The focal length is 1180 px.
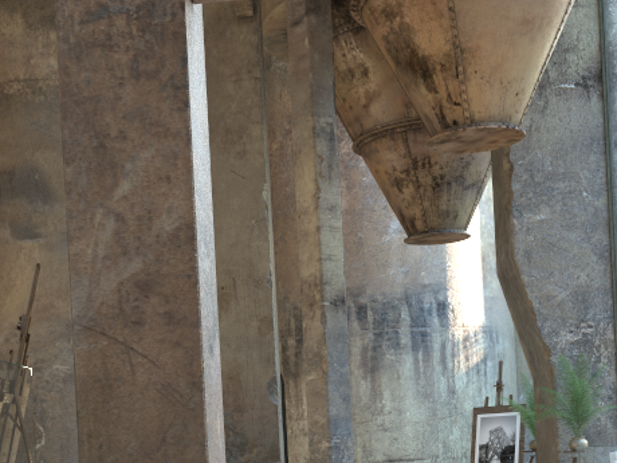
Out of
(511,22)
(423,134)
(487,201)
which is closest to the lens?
(511,22)

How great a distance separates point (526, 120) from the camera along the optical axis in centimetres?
1221

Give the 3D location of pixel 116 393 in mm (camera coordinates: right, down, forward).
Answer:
(-898, 747, 5442)

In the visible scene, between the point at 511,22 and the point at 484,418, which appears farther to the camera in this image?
the point at 484,418

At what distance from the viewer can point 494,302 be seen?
19.9 metres

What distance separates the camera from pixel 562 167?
477 inches

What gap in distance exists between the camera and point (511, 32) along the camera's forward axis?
10007 millimetres

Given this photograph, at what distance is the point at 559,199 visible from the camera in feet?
39.5

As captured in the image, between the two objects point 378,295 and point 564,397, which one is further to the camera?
point 378,295

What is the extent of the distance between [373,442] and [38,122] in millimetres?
7551

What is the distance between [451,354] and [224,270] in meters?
7.41

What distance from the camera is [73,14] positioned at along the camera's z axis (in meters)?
5.77

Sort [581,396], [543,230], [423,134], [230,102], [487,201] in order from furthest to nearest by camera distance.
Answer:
[487,201] → [423,134] → [230,102] → [543,230] → [581,396]

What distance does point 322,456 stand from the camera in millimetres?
11363

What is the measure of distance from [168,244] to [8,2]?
1559cm

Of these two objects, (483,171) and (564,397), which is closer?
(564,397)

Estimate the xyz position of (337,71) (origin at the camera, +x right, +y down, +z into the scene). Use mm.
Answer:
(331, -1869, 14896)

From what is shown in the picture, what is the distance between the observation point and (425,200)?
1472 cm

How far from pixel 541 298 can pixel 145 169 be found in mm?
7021

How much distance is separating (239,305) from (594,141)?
3880 mm

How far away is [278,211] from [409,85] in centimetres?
935

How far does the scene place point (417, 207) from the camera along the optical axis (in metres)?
14.8

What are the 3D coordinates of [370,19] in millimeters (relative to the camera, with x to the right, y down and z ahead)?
(512, -1743, 10556)
